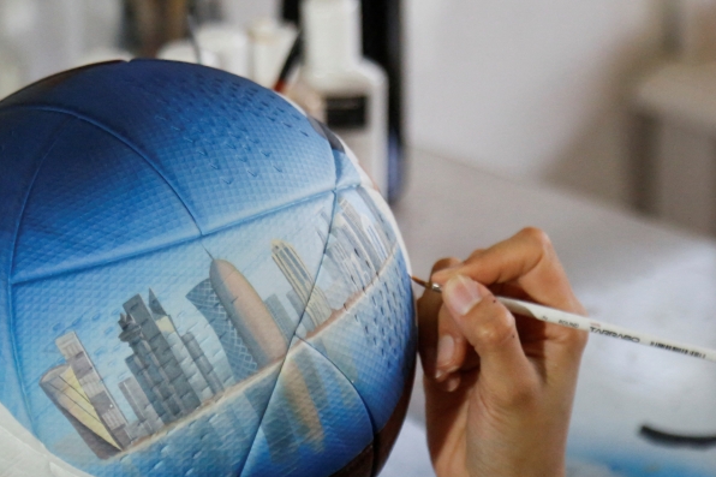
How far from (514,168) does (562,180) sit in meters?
0.11

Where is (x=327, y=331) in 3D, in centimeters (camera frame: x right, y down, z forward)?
(-1, 4, 62)

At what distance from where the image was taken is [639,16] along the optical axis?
6.07 ft

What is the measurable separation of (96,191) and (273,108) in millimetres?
106

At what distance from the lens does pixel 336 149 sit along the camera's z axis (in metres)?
0.68

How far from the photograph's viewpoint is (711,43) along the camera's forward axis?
1869 millimetres

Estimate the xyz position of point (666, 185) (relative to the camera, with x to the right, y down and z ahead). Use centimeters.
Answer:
(47, -8, 197)

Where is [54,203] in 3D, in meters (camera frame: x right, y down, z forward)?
(-0.14, -0.02, 0.60)

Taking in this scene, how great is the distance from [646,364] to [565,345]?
9.9 inches

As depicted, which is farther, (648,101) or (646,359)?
(648,101)

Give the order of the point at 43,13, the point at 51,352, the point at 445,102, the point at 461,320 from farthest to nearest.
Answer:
1. the point at 445,102
2. the point at 43,13
3. the point at 461,320
4. the point at 51,352

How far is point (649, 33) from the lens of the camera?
6.15 ft

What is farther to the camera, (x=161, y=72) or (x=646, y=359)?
(x=646, y=359)

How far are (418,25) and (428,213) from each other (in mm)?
464

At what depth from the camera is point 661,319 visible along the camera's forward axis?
3.48 feet

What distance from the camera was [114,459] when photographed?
0.59 metres

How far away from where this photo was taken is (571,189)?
75.8 inches

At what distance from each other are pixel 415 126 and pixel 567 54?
10.7 inches

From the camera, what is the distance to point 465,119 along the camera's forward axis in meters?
1.74

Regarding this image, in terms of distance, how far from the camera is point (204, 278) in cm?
59

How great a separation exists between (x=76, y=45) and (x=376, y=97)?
1.23 ft

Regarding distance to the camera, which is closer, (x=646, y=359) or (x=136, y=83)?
(x=136, y=83)

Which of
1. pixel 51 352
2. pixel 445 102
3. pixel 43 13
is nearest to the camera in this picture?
pixel 51 352
